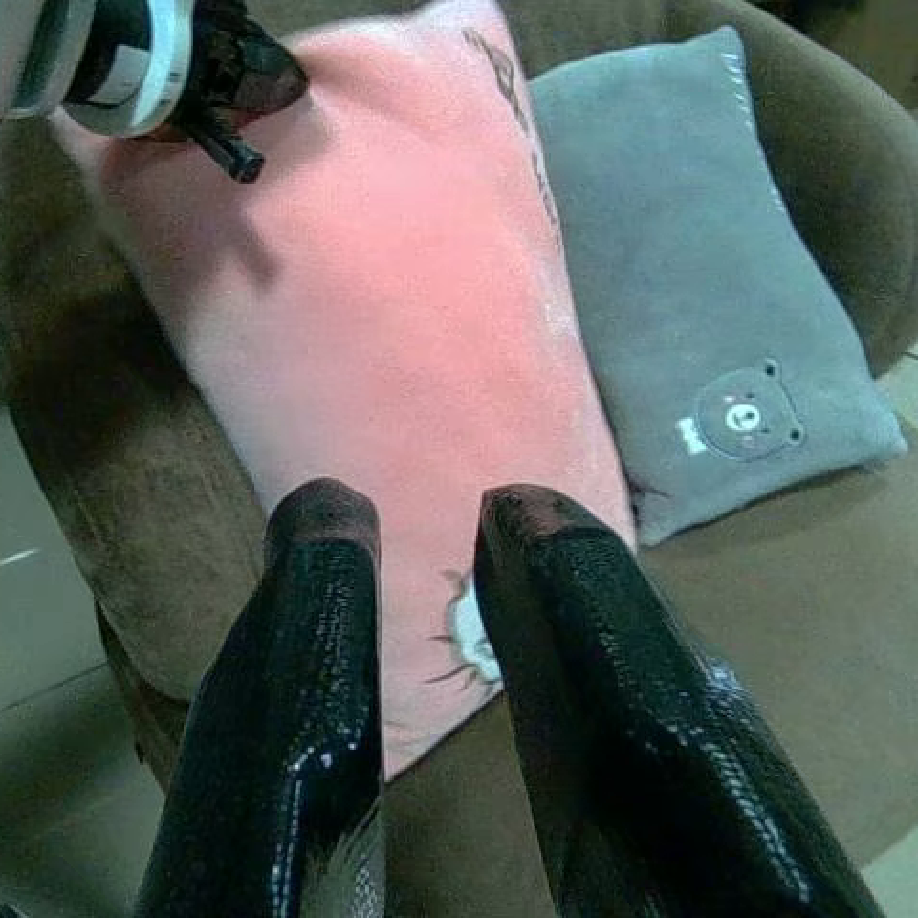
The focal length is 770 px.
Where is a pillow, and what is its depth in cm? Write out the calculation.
Position in the image: (737, 387)
Endpoints: (611, 53), (772, 490)
Size in the image = √((772 − 611)² + (490 − 53)²) = 466 px
Actual size ≈ 37.7 cm
Depth = focal length × actual size ÷ size in the image = 770 × 37.7 ÷ 466 = 62.3 cm
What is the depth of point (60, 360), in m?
0.430
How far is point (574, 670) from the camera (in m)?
0.063
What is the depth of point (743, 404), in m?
0.568
